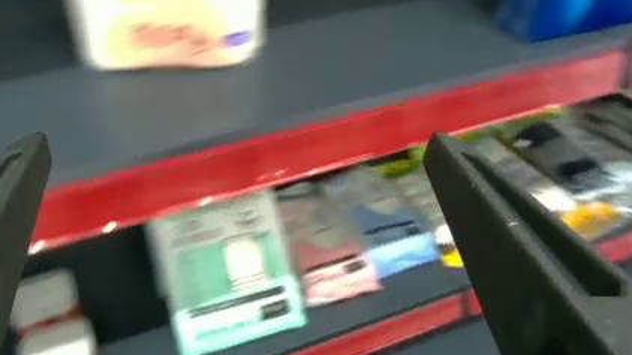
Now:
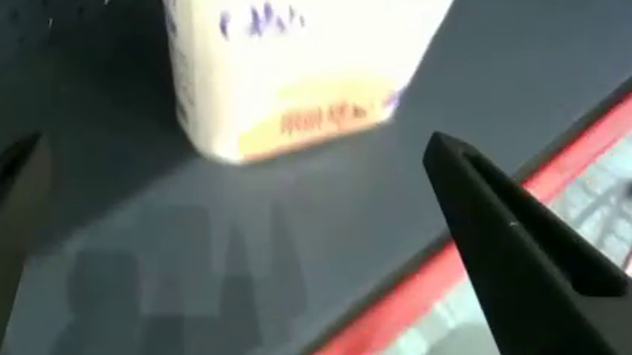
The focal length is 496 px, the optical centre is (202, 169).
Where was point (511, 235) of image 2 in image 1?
on the gripper
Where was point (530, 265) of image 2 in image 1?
on the gripper
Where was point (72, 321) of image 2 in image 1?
out of view
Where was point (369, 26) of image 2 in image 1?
out of view
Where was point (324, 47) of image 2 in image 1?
out of view
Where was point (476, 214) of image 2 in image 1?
on the gripper
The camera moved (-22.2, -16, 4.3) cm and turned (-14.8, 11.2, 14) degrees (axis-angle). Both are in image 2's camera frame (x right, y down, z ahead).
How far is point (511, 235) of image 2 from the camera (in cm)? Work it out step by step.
Match in image 1: it moves with the camera, so can't triangulate
Estimated depth: about 9.6 cm
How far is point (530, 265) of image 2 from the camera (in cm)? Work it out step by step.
Match in image 1: it moves with the camera, so can't triangulate
Estimated depth: about 9.0 cm
